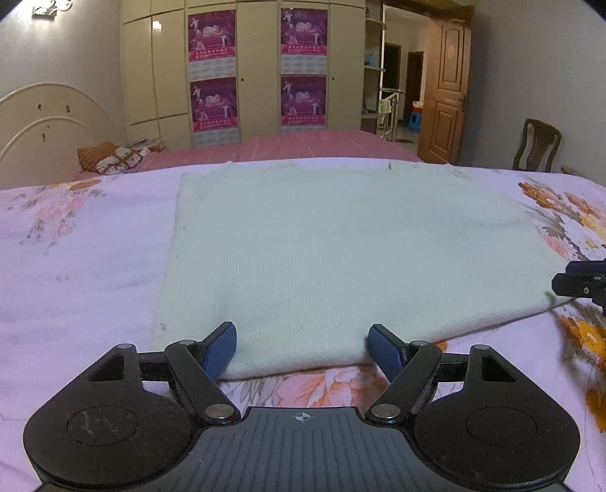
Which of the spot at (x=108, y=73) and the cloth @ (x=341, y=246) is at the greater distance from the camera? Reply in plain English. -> Out of the spot at (x=108, y=73) and the cloth @ (x=341, y=246), the one further from the camera is the spot at (x=108, y=73).
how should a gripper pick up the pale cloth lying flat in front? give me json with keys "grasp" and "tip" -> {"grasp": "pinch a corner or edge of the cloth", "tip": "lift slowly so it doesn't drag the sheet underneath along with it"}
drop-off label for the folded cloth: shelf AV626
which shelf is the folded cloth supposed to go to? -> it should go to shelf AV626.
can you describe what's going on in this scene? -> a black gripper is facing a plain pale cloth spread out on a floral sheet. behind it there's a pink-covered bed, cream cabinets with purple posters on them, and an open wooden door. a dark wooden chair stands off to the right.
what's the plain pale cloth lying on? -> it's lying on a light sheet with a flower print.
